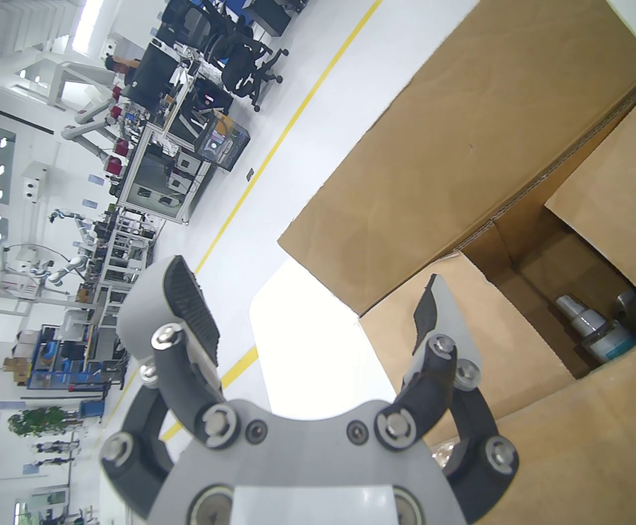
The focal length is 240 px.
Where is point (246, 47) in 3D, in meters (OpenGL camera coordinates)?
(-0.643, 2.236, -2.320)

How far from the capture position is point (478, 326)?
0.177 meters

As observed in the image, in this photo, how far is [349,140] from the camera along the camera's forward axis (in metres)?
1.456

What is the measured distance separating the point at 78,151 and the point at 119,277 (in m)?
2.793

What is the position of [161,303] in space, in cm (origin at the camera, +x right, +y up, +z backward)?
(-5.3, -1.4, -8.3)

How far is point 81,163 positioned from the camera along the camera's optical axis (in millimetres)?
4469

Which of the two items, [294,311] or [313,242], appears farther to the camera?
[294,311]

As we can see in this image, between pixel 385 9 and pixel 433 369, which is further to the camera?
pixel 385 9

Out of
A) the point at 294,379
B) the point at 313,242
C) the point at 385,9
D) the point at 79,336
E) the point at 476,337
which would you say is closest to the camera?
the point at 476,337

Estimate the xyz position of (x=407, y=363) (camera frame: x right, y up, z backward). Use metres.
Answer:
(0.088, -0.088, -0.208)

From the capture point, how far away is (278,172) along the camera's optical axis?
6.378 feet

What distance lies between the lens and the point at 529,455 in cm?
13.6

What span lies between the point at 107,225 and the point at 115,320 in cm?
178.2

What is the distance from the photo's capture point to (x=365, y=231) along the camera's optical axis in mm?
233

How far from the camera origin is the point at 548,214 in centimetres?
21.5

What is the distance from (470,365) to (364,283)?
16.7 cm

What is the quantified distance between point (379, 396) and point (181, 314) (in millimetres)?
391

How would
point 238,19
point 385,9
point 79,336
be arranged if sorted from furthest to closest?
point 79,336 > point 238,19 > point 385,9

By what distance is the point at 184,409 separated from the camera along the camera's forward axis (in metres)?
0.066

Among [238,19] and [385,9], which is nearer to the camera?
[385,9]

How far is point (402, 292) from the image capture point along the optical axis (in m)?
0.227

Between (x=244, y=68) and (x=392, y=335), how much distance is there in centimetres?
313.4

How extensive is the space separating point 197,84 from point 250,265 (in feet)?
9.210
